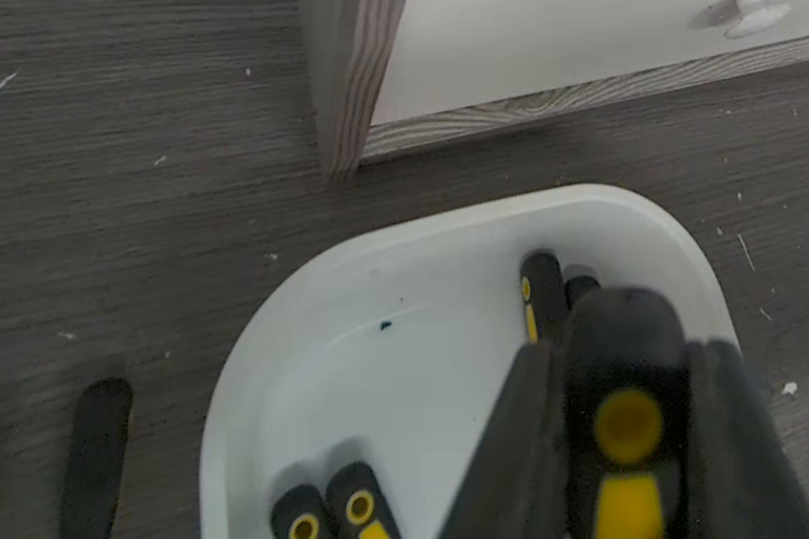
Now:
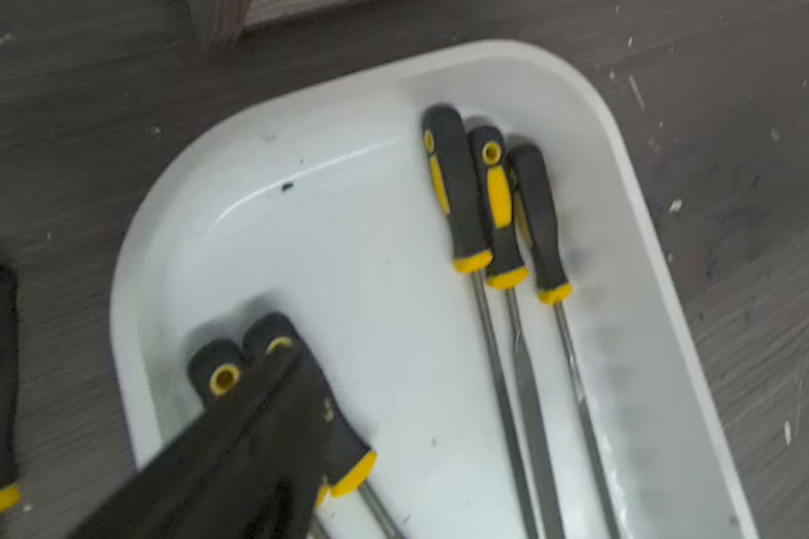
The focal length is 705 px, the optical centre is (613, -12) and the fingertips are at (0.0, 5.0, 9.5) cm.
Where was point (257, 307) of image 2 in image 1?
[344, 453]
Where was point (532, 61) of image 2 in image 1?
[631, 209]
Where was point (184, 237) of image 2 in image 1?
[283, 371]
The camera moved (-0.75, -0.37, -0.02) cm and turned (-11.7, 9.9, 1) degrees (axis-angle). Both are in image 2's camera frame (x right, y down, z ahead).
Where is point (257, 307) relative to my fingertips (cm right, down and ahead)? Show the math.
Match in image 1: (344, 453)
Lens distortion: small, but non-square pixels can throw off triangulation
Estimated depth ≈ 24.5 cm
Right of the camera ≈ -12.4 cm
Down from the camera ≈ 10.4 cm
Offset = (right, down, depth) − fingertips = (-12.4, 10.4, 24.5) − (0.0, 5.0, 9.5) = (-12.4, 5.4, 15.0) cm
If I closed now, would that point be between the fingertips? no
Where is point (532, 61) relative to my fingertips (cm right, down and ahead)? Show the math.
Match in image 1: (631, 209)
Lens distortion: small
Corrected for the turn = (631, 209) rotated by (11.7, -9.9, -1) degrees = (512, 60)
Disparity in x = 512 − 532 = -20 px
Pixels from centre = 512 − 613 = -101 px
Depth = (focal length × move right − pixels from centre × move ahead) ÷ disparity = (705 × (-0.75) − (-101) × (-0.02)) ÷ (-20) = (-528.75 − 2.02) ÷ (-20) = -530.77 ÷ (-20) = 26.5 cm
Right of the camera ≈ -3.1 cm
Down from the camera ≈ 2.6 cm
Offset = (right, down, depth) − fingertips = (-3.1, 2.6, 26.5) − (0.0, 5.0, 9.5) = (-3.1, -2.4, 17.0) cm
If I closed now, would that point be between the fingertips? no
